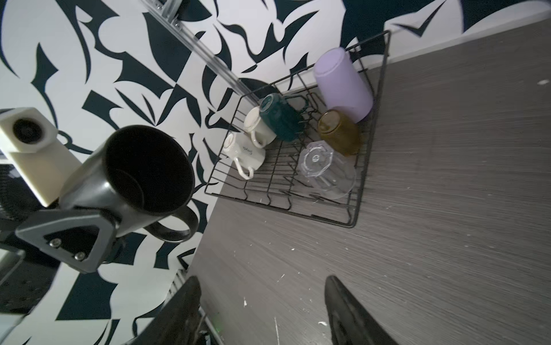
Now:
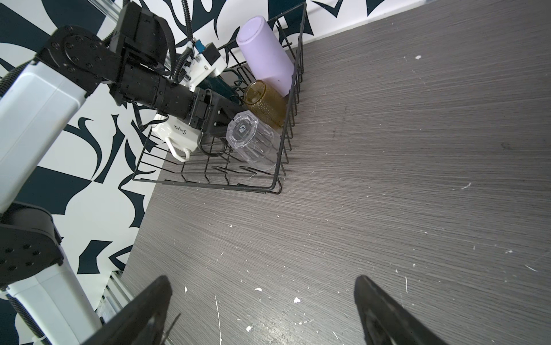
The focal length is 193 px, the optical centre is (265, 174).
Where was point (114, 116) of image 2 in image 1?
[191, 135]
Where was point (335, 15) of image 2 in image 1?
[419, 35]
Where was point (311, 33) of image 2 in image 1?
[387, 55]
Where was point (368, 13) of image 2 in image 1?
[464, 30]
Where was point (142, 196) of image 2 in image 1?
[206, 205]
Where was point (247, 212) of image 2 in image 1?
[311, 238]
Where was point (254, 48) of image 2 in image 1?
[331, 80]
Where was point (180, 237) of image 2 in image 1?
[240, 250]
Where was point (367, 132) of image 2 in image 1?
[465, 168]
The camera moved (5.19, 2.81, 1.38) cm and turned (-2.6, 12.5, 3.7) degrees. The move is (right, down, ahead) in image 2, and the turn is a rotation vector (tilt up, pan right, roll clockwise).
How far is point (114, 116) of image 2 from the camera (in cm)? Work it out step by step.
Same point in image 1: (191, 135)
Lens distortion: small
Corrected for the turn = (191, 135) rotated by (2.6, -12.5, -3.7) degrees = (133, 127)
Disparity in x = 133 − 114 = 19 px
Pixels from centre = 133 − 265 = -132 px
Depth = (focal length × move right − pixels from centre × move ahead) / disparity = (193 × 5.19 − (-132) × 1.38) / 19 = (1001.67 − (-182.16)) / 19 = 1183.83 / 19 = 62.3 cm
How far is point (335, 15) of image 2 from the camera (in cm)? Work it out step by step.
Same point in image 1: (419, 35)
Lens distortion: small, but non-square pixels can throw off triangulation
Depth by eye ≈ 42.9 cm
